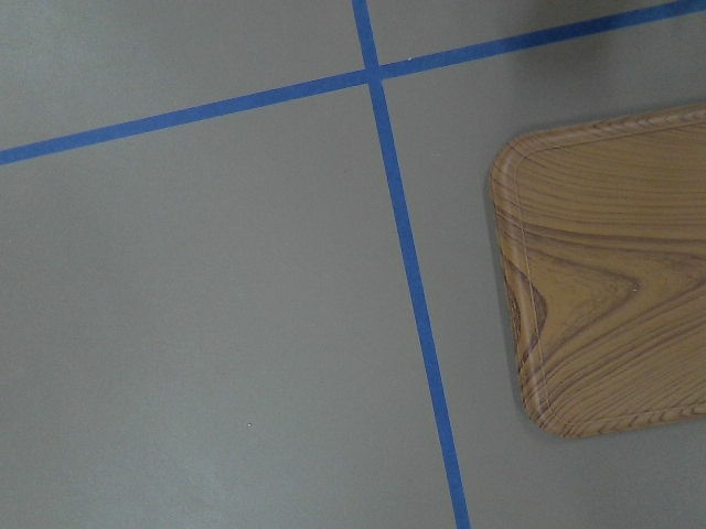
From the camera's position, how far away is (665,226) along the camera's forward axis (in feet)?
1.134

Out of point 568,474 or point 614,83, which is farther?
point 568,474

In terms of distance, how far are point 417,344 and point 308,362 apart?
8.2cm

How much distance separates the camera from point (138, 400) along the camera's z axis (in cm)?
38.6

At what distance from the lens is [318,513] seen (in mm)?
390

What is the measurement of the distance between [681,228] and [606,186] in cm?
5.9

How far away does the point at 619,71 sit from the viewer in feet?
1.156

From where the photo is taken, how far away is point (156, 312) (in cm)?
38.0

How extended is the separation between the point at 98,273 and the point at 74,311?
3.5 centimetres

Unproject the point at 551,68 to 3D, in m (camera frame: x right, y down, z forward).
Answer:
(0.137, -0.137, 0.354)

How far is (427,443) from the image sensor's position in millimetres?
382

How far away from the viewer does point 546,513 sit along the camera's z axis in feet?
1.259

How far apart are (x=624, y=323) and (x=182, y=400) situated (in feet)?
1.061

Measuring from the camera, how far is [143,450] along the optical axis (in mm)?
390

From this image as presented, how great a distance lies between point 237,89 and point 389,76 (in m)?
0.108

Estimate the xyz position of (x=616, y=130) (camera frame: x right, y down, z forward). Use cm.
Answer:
(17.6, -9.1, 34.2)

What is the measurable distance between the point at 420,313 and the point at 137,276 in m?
0.210

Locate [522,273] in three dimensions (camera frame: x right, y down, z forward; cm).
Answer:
(11.7, 0.5, 35.3)

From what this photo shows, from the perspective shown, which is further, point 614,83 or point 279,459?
point 279,459

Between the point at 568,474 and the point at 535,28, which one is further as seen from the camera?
the point at 568,474

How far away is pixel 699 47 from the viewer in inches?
13.76
